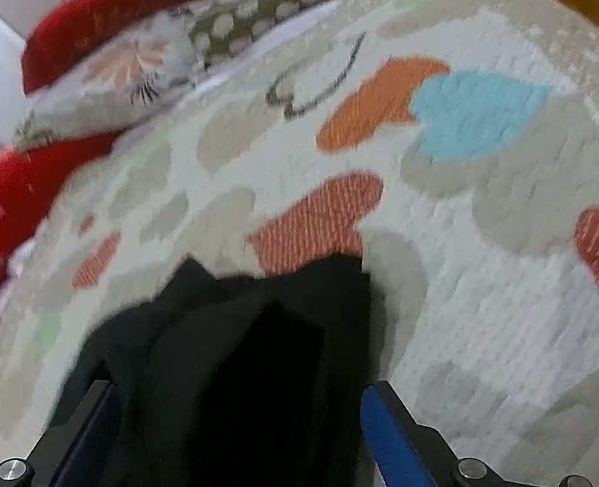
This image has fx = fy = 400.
the spot at 357,176 z distance from camera: 249 millimetres
true distance the spot at 357,176 to the spot at 478,207: 85 millimetres
distance from camera to the spot at 478,207: 186 millimetres
